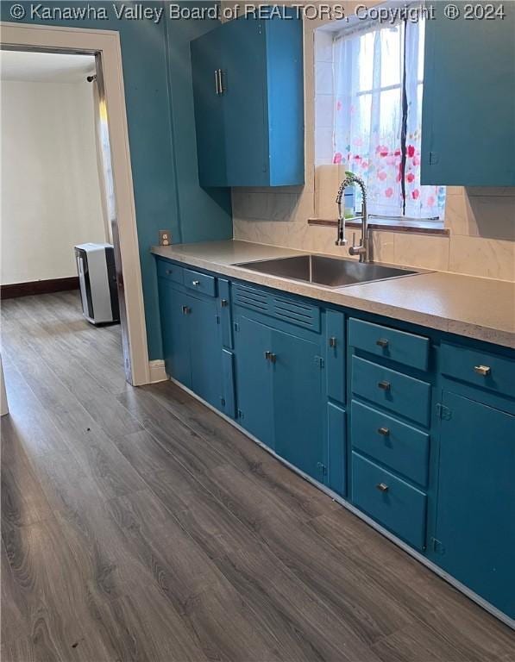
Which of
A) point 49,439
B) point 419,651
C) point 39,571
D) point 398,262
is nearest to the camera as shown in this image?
point 419,651

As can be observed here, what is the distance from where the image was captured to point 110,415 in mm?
3514

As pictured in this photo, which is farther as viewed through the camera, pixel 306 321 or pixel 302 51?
pixel 302 51

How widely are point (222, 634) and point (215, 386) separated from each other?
165cm

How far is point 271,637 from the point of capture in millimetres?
1806

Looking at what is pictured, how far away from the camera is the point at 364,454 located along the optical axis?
226 cm

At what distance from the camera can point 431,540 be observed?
2.00 meters

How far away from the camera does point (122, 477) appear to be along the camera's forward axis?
280cm

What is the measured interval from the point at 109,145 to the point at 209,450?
198cm

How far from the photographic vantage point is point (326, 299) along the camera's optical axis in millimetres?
2248

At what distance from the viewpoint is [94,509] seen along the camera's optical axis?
2.53m

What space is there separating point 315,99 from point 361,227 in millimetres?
768

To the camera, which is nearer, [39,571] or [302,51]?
[39,571]

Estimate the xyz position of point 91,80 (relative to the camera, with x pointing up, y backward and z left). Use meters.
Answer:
(2.70, -6.34, 1.79)

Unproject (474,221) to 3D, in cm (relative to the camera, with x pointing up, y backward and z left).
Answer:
(44, -233, -86)

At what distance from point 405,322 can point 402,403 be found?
286 millimetres

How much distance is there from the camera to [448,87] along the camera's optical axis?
6.57 ft

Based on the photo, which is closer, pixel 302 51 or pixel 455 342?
pixel 455 342

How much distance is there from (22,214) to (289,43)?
499 cm

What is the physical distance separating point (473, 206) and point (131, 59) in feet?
7.65

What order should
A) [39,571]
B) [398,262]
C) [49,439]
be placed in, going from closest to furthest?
[39,571]
[398,262]
[49,439]

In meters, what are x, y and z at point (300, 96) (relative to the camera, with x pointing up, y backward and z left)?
(1.26, -3.16, -0.23)

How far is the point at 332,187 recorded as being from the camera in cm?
314
